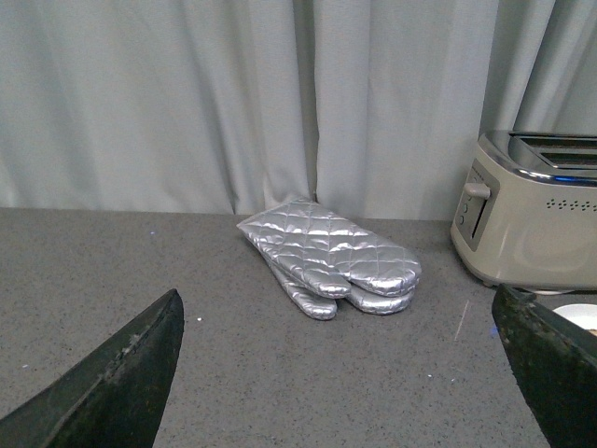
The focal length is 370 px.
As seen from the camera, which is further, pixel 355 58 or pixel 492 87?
pixel 492 87

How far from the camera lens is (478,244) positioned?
1.728ft

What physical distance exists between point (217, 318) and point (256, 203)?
0.277m

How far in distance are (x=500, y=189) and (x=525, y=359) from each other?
0.448m

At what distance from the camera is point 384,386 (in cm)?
40.0

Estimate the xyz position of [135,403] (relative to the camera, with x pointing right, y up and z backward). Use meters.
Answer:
(-0.033, -0.035, -0.075)

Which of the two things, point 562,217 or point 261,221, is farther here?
point 261,221

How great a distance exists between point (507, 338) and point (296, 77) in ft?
1.747

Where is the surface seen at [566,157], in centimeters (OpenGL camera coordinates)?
(36.7, 9.9, -50.4)

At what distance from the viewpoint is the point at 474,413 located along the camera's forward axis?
375 mm

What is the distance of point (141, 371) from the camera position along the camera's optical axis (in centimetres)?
7.6

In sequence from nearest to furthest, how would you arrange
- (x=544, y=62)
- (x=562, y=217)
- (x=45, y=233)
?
(x=562, y=217) → (x=544, y=62) → (x=45, y=233)

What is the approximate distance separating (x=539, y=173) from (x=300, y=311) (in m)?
0.338

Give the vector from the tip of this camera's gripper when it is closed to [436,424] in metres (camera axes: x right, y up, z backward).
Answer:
(0.126, -0.174, -0.263)

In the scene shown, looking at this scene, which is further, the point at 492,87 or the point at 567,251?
the point at 492,87

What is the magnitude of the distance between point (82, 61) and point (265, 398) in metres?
0.551

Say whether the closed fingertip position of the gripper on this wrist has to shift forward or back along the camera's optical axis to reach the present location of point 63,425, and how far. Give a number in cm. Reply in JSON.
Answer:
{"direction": "back", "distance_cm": 4.4}

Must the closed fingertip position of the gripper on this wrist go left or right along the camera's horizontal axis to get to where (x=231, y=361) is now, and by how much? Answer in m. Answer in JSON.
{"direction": "left", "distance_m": 0.086}

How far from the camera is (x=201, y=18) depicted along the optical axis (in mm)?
528

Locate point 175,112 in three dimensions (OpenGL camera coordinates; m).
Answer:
(-0.196, 0.188, -0.596)

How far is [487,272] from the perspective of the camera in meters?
0.525

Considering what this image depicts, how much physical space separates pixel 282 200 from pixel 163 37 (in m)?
0.315

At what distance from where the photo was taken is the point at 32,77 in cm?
57.7

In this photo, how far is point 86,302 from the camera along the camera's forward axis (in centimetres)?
49.5

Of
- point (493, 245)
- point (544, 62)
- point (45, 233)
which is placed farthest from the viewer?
point (45, 233)

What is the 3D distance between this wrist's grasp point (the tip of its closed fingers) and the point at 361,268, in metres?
0.415

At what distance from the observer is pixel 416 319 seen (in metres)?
0.488
